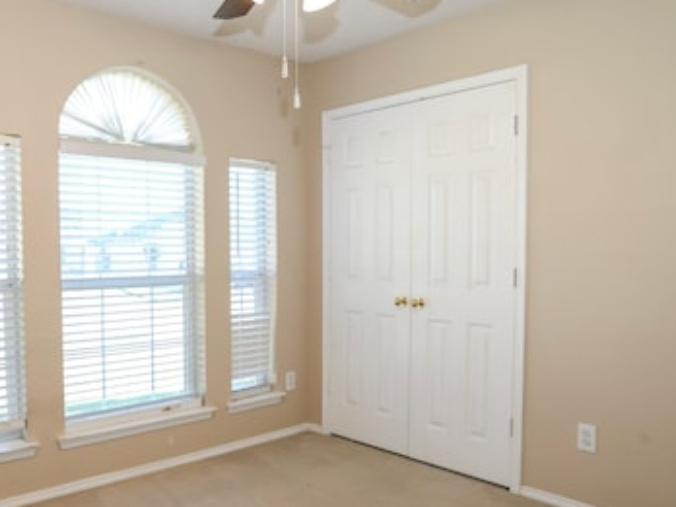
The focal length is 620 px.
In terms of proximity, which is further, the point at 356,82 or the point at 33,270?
the point at 356,82

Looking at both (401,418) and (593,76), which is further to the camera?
(401,418)

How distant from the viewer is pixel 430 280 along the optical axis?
3.73 m

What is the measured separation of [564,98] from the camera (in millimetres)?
3276

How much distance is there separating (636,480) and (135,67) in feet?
10.6

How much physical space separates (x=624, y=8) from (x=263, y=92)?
198 cm

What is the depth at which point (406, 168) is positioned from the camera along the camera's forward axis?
384 centimetres

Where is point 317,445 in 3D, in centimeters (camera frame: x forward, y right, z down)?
(399, -14, 125)

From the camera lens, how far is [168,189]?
11.6ft

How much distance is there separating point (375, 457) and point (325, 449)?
0.33 metres

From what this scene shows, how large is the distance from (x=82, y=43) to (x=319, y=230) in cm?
189

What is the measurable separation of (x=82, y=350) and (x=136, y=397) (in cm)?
45

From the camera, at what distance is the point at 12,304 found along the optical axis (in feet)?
9.40

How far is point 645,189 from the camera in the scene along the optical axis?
3.03 metres

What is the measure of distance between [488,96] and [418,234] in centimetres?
82

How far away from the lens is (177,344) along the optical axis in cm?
360

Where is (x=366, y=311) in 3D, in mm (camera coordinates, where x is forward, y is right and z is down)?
(4048, 164, 378)

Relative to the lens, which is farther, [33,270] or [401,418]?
[401,418]

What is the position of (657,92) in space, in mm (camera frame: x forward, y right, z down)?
(3013, 1347, -681)

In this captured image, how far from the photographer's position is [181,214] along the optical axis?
3.60m

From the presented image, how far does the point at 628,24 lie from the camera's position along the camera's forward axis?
122 inches
